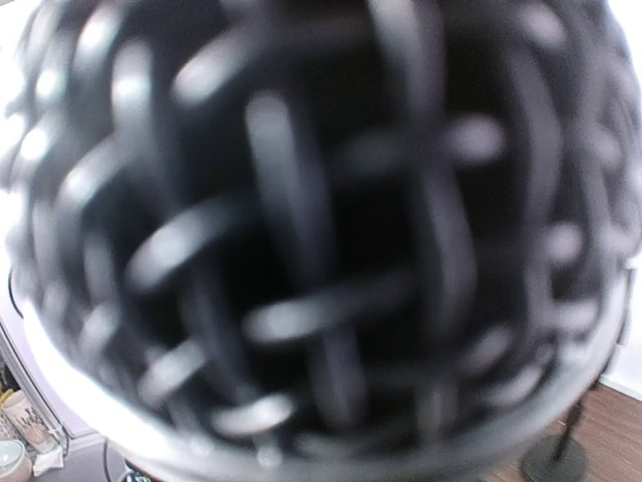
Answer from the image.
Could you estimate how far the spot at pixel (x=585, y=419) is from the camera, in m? 0.41 m.
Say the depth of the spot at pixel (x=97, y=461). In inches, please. 19 in.
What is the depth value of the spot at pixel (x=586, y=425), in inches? 16 in.
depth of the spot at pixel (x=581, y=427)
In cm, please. 40 cm.
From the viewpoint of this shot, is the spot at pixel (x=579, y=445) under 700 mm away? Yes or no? Yes.
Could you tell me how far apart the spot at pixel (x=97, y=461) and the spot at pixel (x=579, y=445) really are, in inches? 35 in.
